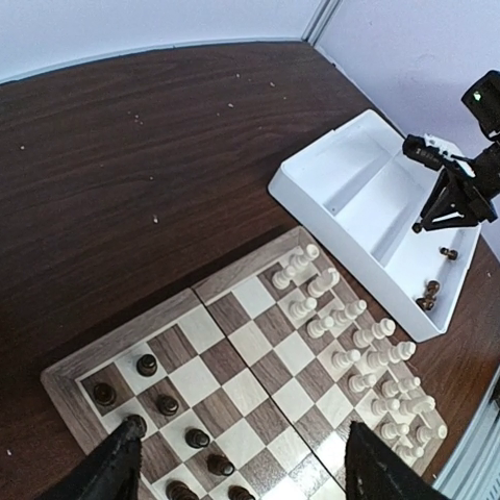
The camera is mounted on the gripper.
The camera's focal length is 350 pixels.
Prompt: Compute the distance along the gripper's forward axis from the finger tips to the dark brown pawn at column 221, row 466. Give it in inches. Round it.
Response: Approx. 3 inches.

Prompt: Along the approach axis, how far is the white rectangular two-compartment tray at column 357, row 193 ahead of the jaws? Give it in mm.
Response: The white rectangular two-compartment tray at column 357, row 193 is 386 millimetres ahead.

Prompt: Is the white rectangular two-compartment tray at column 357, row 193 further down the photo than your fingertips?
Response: No.

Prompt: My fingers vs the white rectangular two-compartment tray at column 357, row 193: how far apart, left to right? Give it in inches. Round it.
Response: About 6 inches to the right, I think.

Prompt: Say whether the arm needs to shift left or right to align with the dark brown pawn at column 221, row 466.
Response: Pretty sure it's left.

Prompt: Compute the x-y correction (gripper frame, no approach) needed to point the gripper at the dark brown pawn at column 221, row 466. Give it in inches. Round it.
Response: To line the gripper up with the dark brown pawn at column 221, row 466 in its own frame, it should move 1 inch to the left and 6 inches down.

